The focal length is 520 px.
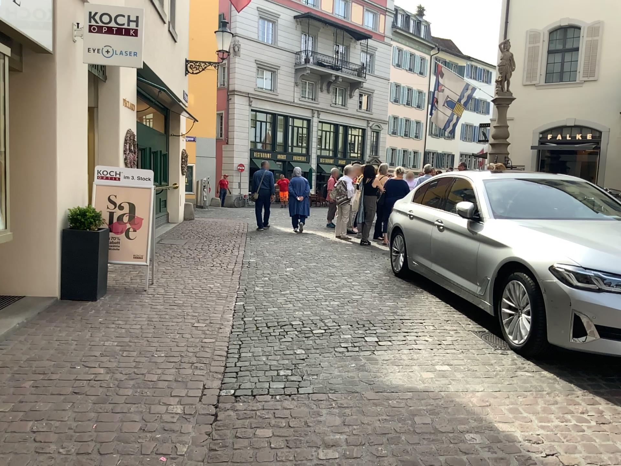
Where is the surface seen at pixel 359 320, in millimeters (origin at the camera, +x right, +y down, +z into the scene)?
(486, 790, 4680)

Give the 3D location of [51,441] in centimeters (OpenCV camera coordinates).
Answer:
(-124, 101, 251)

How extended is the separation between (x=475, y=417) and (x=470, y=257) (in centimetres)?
213

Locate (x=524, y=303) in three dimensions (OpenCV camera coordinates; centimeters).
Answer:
(162, 52, 383)

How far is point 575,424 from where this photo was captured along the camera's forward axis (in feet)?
9.18

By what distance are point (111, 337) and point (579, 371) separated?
3400mm

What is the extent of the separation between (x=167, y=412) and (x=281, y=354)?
1.11 m

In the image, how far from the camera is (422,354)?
386 centimetres

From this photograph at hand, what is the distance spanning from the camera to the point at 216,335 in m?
4.23

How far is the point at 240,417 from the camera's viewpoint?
2.85 meters

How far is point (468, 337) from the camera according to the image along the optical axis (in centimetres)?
427

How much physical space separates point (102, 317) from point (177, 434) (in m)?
2.19

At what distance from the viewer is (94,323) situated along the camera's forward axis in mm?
4363

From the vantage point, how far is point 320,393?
125 inches

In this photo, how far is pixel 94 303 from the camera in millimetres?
4969

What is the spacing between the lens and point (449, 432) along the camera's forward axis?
2703 mm
